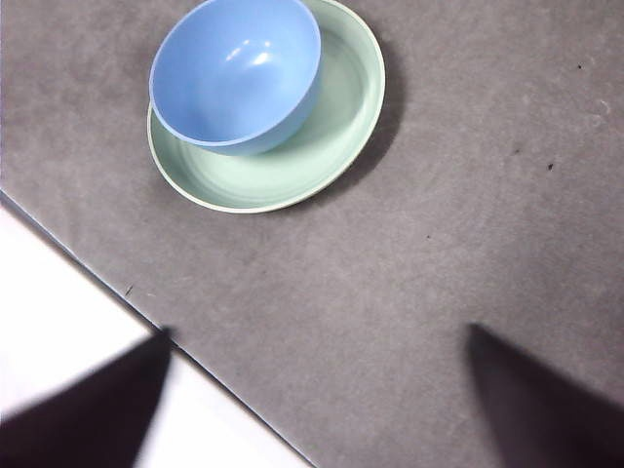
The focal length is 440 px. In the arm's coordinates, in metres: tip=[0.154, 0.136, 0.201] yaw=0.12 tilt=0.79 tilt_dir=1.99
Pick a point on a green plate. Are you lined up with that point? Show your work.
Green plate: at (274, 179)
Going straight down, the gripper lands at: (399, 377)
Offset right in the image ~ -0.089 m
Offset up in the image ~ 0.151 m
Image right, in the arm's axes = (cos(yaw), sin(yaw)) = (cos(0.12), sin(0.12)) = (0.993, 0.120)
Image up, in the arm's axes = (-sin(yaw), cos(yaw)) = (-0.120, 0.993)
Move = offset right * image right + offset up * image up = -0.089 * (0.993, 0.120) + 0.151 * (-0.120, 0.993) = (-0.106, 0.139) m
New position = tip + move = (0.154, 0.136) + (-0.106, 0.139) = (0.048, 0.275) m
Distance to move = sqrt((-0.106)**2 + 0.139**2) = 0.175 m
Lined up (within 0.02 m)? 0.175 >= 0.02, so no
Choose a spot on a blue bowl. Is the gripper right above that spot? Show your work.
Blue bowl: at (235, 78)
Going straight down, the gripper lands at: (399, 377)
Offset right in the image ~ -0.123 m
Offset up in the image ~ 0.247 m
Image right, in the arm's axes = (cos(yaw), sin(yaw)) = (cos(0.12), sin(0.12)) = (0.993, 0.120)
Image up, in the arm's axes = (-sin(yaw), cos(yaw)) = (-0.120, 0.993)
Move = offset right * image right + offset up * image up = -0.123 * (0.993, 0.120) + 0.247 * (-0.120, 0.993) = (-0.152, 0.231) m
New position = tip + move = (0.154, 0.136) + (-0.152, 0.231) = (0.002, 0.367) m
Distance to move = sqrt((-0.152)**2 + 0.231**2) = 0.277 m
Lined up (within 0.02 m)? 0.277 >= 0.02, so no
